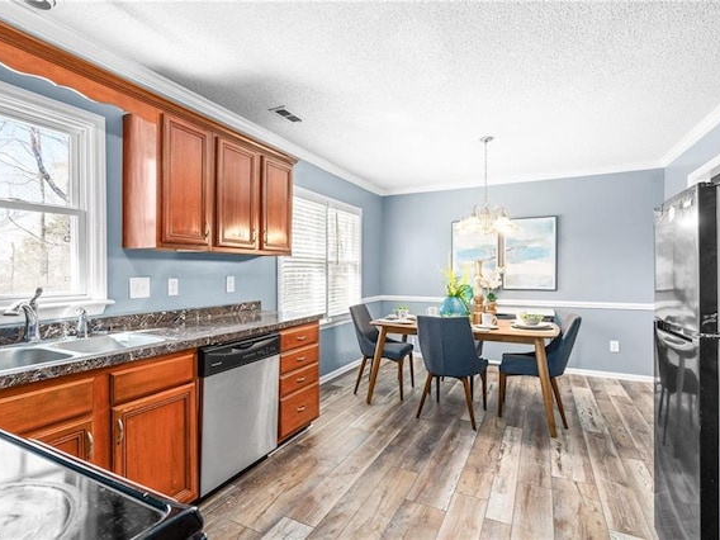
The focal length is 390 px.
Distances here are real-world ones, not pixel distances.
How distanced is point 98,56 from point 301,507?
271 cm

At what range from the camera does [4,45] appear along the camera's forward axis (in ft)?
4.69

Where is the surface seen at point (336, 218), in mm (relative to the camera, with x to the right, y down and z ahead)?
(-287, -619, 4728)

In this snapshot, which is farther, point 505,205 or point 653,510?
point 505,205

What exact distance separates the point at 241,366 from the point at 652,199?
15.6 ft

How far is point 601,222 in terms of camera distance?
4.72m

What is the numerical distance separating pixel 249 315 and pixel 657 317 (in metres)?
2.58

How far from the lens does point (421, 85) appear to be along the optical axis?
2619mm

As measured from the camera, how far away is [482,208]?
398cm

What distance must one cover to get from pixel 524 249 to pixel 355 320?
2454mm

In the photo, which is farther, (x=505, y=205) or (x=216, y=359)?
(x=505, y=205)

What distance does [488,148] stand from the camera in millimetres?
4006

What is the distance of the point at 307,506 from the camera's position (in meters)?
2.10

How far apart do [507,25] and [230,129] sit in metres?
1.74

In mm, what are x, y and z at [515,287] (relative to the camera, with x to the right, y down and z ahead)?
(1960, 217, 5030)

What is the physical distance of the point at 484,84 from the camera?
8.58 feet

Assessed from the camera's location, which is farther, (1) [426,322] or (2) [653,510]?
(1) [426,322]

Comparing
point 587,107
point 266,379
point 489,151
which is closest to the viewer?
point 266,379

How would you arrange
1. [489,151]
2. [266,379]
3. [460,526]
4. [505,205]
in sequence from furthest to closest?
[505,205]
[489,151]
[266,379]
[460,526]

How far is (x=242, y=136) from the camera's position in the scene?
2699mm

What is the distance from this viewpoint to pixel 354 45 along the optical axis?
214 centimetres

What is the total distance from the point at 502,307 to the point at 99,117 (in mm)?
4588

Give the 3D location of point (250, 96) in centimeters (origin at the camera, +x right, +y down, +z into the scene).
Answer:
(-79, -125, 280)
